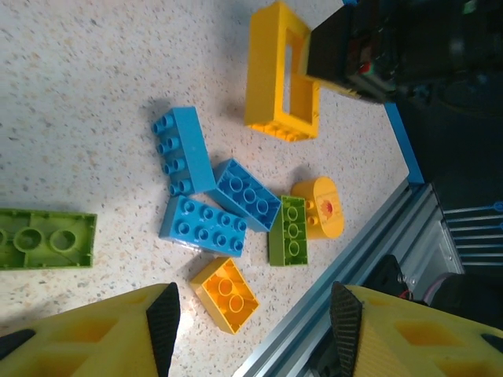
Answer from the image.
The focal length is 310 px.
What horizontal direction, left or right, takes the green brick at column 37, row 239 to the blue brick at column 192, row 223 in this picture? Right
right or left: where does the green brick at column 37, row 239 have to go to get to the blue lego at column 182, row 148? Right
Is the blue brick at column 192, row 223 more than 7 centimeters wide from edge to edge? No
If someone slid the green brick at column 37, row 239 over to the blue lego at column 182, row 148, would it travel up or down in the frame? Up
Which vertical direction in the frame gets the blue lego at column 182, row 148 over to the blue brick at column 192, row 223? Down
